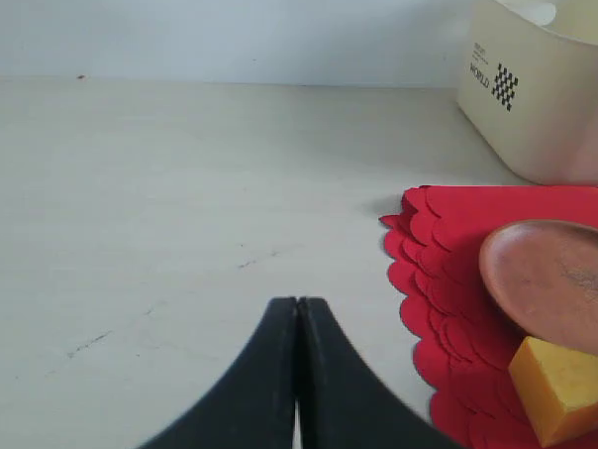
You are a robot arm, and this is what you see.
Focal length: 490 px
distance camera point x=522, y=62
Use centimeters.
44.6 centimeters.
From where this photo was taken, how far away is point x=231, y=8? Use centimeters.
61.3 centimeters.
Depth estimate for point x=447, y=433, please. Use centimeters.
27.0 centimeters.
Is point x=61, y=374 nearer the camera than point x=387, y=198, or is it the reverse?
Point x=61, y=374.
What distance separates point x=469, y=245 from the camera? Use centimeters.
39.9 centimeters.
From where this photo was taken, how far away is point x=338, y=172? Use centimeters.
48.8 centimeters.
